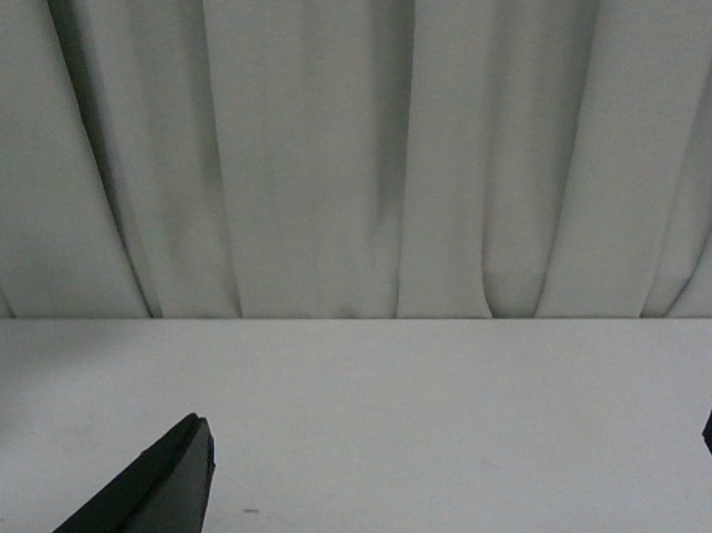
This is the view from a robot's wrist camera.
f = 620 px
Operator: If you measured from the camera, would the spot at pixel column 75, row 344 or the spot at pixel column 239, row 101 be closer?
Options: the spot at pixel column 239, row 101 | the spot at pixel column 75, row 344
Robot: the spot at pixel column 239, row 101
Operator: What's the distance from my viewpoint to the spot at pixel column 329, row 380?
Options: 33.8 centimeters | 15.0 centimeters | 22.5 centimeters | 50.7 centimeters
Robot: 50.7 centimeters
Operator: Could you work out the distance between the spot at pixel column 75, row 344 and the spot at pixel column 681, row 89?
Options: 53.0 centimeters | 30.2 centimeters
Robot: 53.0 centimeters
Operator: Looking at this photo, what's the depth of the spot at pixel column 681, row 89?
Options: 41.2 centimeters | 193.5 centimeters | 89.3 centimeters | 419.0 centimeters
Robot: 41.2 centimeters
